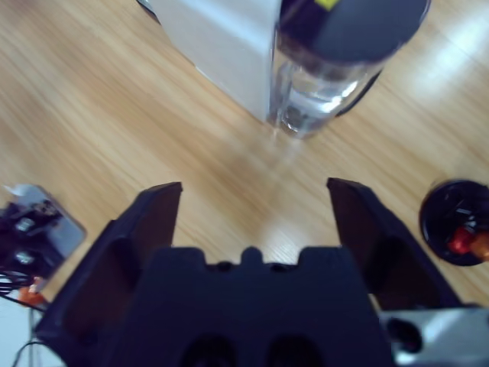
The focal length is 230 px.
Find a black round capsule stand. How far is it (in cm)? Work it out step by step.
Position in the image: (456, 222)
Edge pixels: (453, 180), (453, 264)
Size in the image = 264 - 180 = 84 px
Real size ≈ 10.6 cm
Depth = focal length * real size / size in the image = 230 * 10.6 / 84 = 29.0 cm
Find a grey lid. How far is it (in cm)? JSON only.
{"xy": [335, 62], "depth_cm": 13.8}
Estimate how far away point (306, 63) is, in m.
0.154
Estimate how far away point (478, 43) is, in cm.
29.8
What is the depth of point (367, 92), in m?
0.302
